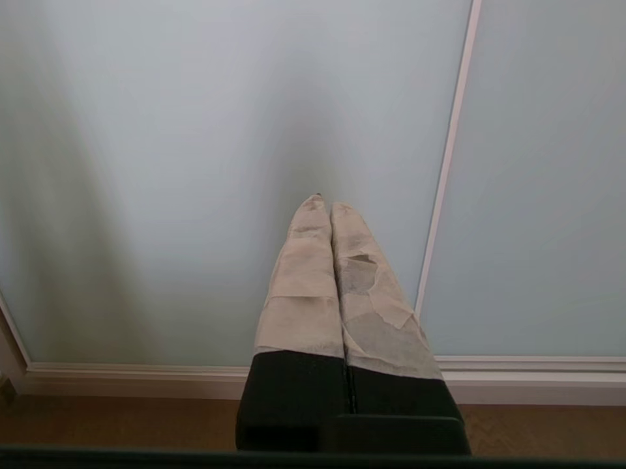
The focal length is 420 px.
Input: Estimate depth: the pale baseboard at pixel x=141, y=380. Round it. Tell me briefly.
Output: Roughly 0.87 m from the viewpoint.
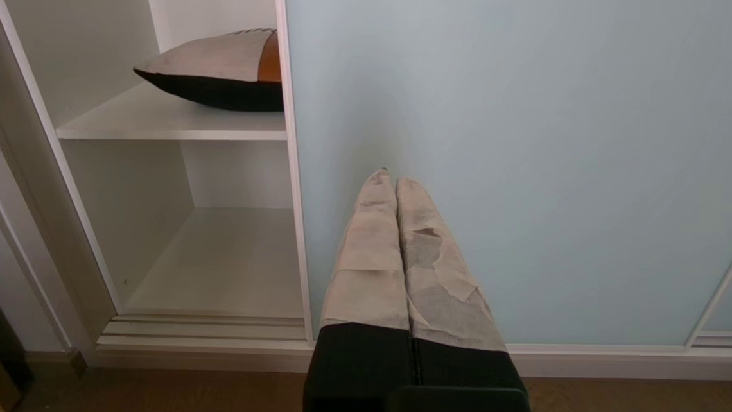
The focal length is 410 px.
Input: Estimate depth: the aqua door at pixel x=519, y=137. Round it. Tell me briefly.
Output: Roughly 0.67 m from the viewpoint.
